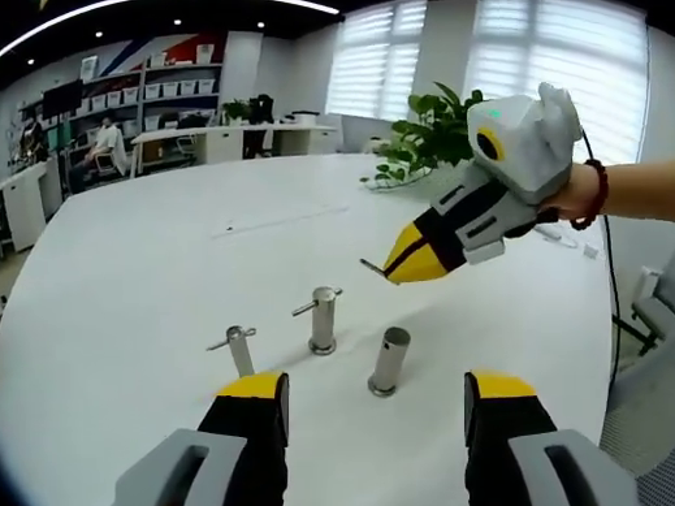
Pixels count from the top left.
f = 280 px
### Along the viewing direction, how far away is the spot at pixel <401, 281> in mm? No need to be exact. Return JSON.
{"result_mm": 222}

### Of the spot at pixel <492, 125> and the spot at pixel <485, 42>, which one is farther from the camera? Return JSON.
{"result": "spot at pixel <485, 42>"}

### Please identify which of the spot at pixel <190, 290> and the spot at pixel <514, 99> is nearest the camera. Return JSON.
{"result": "spot at pixel <514, 99>"}

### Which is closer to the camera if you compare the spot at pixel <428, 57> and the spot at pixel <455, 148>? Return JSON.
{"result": "spot at pixel <455, 148>"}

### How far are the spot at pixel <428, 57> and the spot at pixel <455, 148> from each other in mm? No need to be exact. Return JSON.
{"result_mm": 2587}

